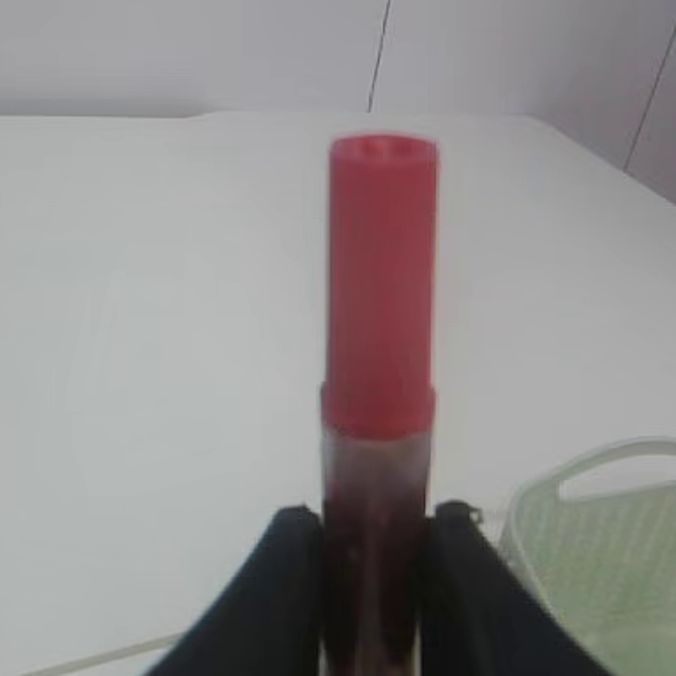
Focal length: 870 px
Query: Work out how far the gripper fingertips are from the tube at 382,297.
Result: 44mm.
